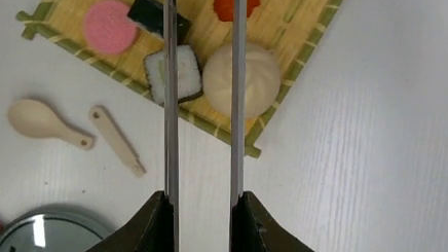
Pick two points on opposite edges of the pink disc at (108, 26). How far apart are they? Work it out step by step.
Real span ≈ 4.4 cm
Opposite edges: (98, 2), (119, 52)
Apparent span = √((119 − 98)² + (52 − 2)²) = 54 px
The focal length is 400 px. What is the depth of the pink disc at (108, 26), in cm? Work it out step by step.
Depth = focal length × real span ÷ apparent span = 400 × 4.4 ÷ 54 = 32.6 cm
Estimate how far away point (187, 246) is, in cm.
36.0
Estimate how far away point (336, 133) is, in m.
0.33
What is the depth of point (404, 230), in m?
0.34
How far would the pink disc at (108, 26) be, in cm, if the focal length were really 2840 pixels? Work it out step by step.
Depth = focal length × real span ÷ apparent span = 2840 × 4.4 ÷ 54 = 231.4 cm
